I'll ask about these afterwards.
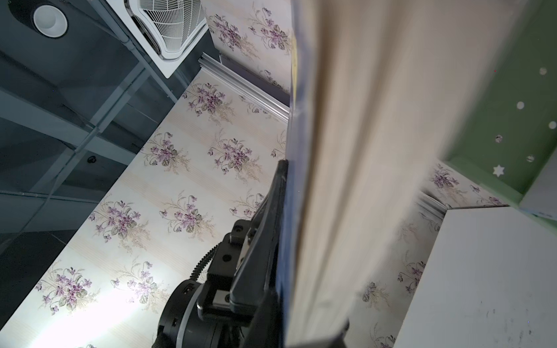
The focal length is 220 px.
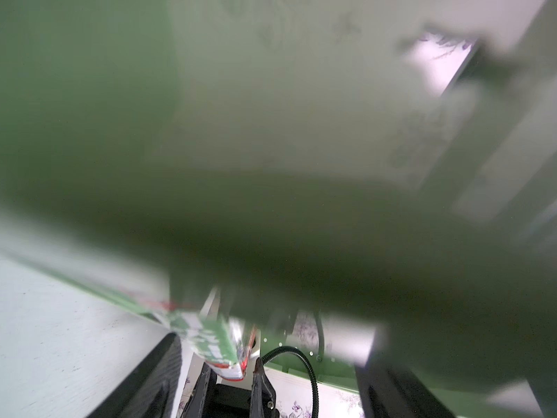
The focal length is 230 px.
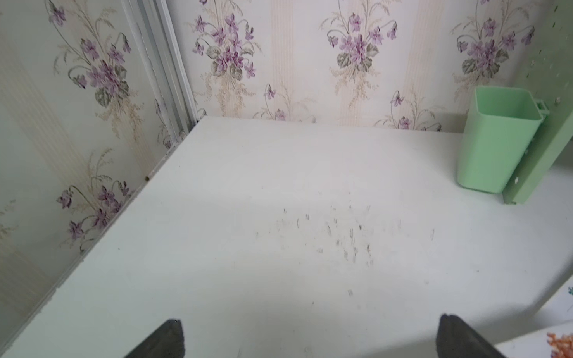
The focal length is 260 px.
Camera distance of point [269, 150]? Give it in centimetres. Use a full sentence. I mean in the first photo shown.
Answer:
Point [269, 150] is at a depth of 76.2 centimetres.
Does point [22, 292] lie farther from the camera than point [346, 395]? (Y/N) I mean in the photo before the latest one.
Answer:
N
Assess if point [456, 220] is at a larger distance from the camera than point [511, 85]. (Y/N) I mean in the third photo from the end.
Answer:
Y
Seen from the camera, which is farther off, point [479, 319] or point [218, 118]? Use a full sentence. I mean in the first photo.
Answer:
Looking at point [479, 319] and point [218, 118], the one further back is point [218, 118].
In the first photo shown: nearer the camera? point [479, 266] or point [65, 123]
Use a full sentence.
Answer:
When point [479, 266] and point [65, 123] are compared by distance to the camera, the closer is point [479, 266].
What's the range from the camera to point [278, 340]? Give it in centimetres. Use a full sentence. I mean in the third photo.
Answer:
The camera is separated from point [278, 340] by 21.7 centimetres.
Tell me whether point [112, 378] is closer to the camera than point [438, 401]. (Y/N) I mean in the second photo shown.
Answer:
N
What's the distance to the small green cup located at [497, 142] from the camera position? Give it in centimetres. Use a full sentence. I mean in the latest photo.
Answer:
The range from the camera to the small green cup located at [497, 142] is 27.2 centimetres.
